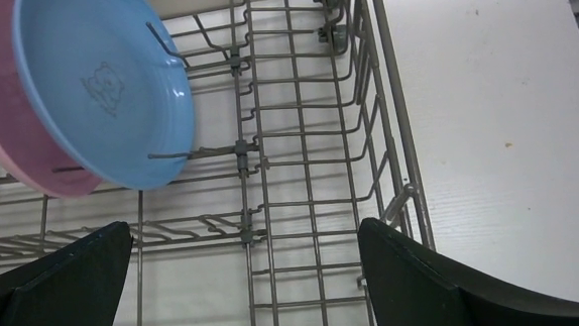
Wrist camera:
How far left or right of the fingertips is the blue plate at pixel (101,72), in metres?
0.122 m to the left
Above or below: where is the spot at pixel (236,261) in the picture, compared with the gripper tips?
below
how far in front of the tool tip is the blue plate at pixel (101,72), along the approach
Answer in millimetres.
194 mm
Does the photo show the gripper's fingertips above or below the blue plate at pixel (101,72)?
below
